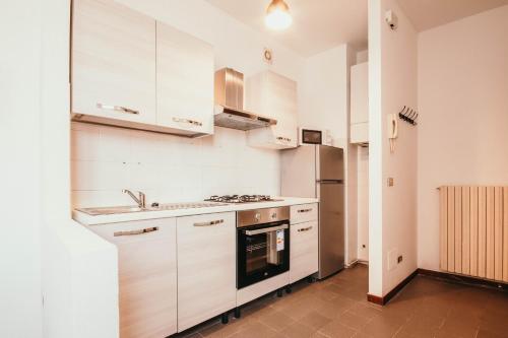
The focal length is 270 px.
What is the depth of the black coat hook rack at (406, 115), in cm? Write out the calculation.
Edge pixels: (398, 113), (417, 123)
Physical size across the view ≈ 24.0 cm
Size in the image = √((417 - 398)² + (123 - 113)²) = 21 px
Distance from the camera = focal length × physical size / size in the image = 270 × 24.0 / 21 = 308.6 cm
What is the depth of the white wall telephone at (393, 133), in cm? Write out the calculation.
Edge pixels: (392, 113), (392, 152)
Physical size across the view ≈ 37.5 cm
Size in the image = 152 - 113 = 39 px
Distance from the camera = focal length × physical size / size in the image = 270 × 37.5 / 39 = 259.6 cm
